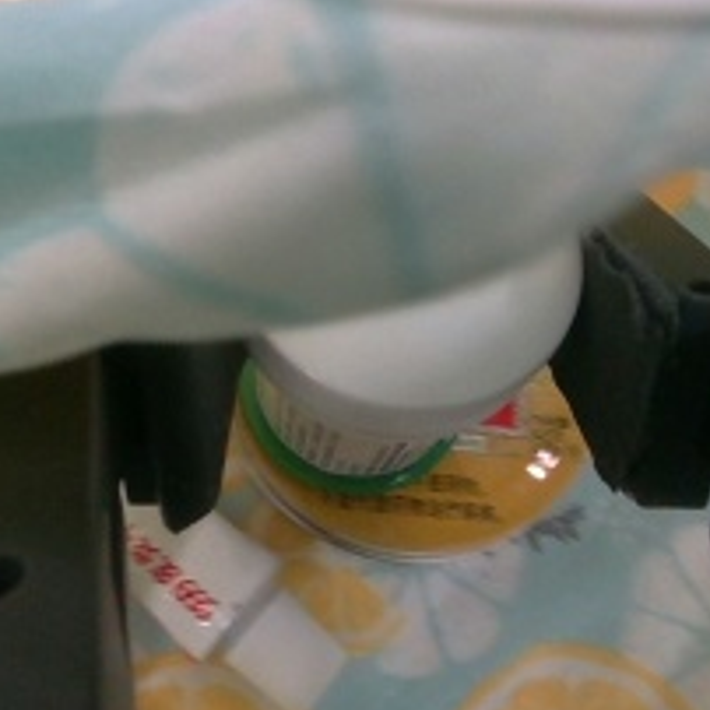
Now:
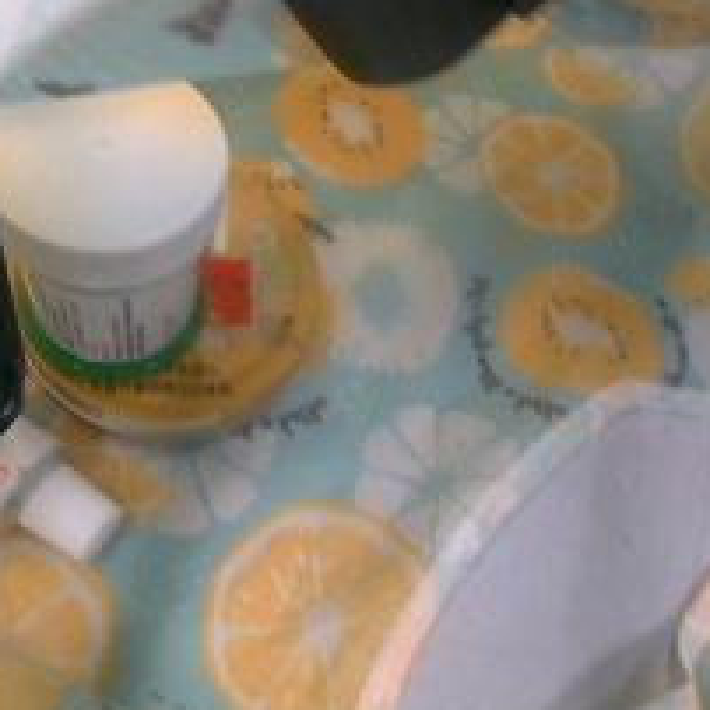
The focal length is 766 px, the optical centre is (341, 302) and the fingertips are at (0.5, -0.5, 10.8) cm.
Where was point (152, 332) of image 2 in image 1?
[416, 452]
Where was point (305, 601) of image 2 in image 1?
out of view
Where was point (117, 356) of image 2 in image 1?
[366, 472]
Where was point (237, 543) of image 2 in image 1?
[475, 693]
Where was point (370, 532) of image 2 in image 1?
[642, 694]
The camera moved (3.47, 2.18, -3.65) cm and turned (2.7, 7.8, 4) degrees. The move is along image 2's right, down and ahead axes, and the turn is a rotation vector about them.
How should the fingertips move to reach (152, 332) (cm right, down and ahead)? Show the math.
Same point in image 1: (416, 452)
Lens distortion: small
Corrected for the turn = (416, 452) rotated by (-2.7, -7.8, -4) degrees = (323, 487)
Shift in x = 323 - 152 = 171 px
Pixels from centre = 323 - 341 = -18 px
Depth = (focal length * move right - pixels from centre * move ahead) / shift = (766 * 3.47 - (-18) * (-3.65)) / 171 = (2658.02 - 65.7) / 171 = 2592.32 / 171 = 15.2 cm
Right of the camera = (x - centre x) * depth / focal length = (152 - 341) * 15.2 / 766 = -3.8 cm
Down from the camera = (y - centre y) * depth / focal length = (332 - 302) * 15.2 / 766 = 0.6 cm
From the fingertips = (right, down, depth) - fingertips = (-3.8, 0.6, 15.2) - (0.5, -0.5, 10.8) = (-4.3, 1.1, 4.4) cm
Between the fingers? no
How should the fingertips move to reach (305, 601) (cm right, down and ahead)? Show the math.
Same point in image 1: out of view, so can't triangulate
Depth: about 17.0 cm
Right of the camera = (x - centre x) * depth / focal length = (305 - 341) * 17.0 / 766 = -0.8 cm
Down from the camera = (y - centre y) * depth / focal length = (601 - 302) * 17.0 / 766 = 6.6 cm
From the fingertips = (right, down, depth) - fingertips = (-0.8, 6.6, 17.0) - (0.5, -0.5, 10.8) = (-1.3, 7.1, 6.2) cm
Between the fingers? no
